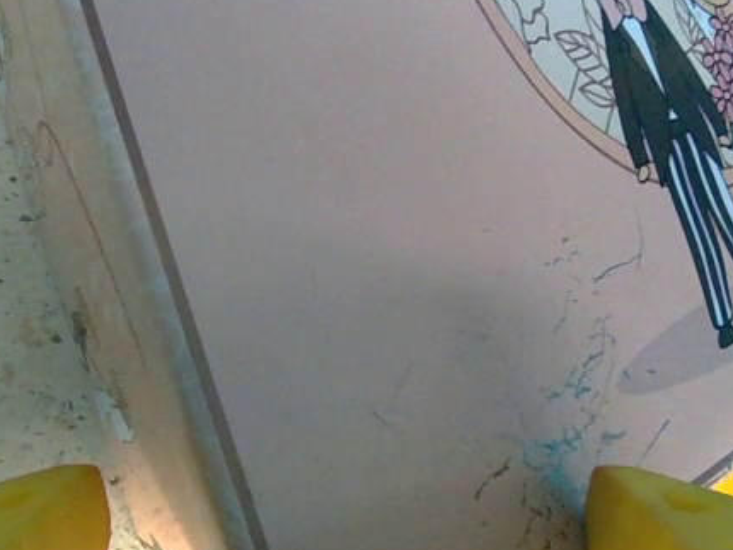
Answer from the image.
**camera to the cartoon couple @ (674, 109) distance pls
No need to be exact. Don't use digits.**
five inches

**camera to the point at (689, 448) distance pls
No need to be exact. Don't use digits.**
four inches

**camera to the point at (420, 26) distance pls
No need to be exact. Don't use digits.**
four inches

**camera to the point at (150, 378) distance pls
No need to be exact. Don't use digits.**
three inches

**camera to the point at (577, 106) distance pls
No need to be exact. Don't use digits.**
four inches

